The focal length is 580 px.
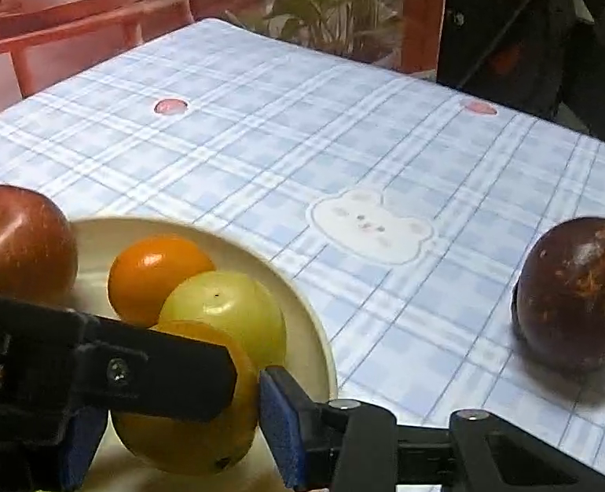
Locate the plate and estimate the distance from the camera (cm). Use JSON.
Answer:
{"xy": [310, 329], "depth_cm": 20.7}

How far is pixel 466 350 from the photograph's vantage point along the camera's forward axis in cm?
23.3

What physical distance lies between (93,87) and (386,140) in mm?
242

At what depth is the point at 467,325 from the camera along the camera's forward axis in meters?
0.243

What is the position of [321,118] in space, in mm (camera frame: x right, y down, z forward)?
(14, -85, 390)

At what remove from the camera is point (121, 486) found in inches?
7.03

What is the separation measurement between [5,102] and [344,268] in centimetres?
73.9

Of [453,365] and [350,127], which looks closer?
[453,365]

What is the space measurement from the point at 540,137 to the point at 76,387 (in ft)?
1.197

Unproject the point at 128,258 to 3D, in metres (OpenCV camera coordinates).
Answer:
(-0.067, 0.005, 0.220)

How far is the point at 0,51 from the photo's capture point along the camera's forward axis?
0.747 meters

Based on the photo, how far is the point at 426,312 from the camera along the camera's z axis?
250mm

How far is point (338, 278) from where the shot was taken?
267mm

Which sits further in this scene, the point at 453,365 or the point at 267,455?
the point at 453,365

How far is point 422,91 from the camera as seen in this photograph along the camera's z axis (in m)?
0.426

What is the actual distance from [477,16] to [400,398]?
109.5cm

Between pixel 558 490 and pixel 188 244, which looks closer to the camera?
pixel 558 490

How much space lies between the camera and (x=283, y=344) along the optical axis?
0.640 feet
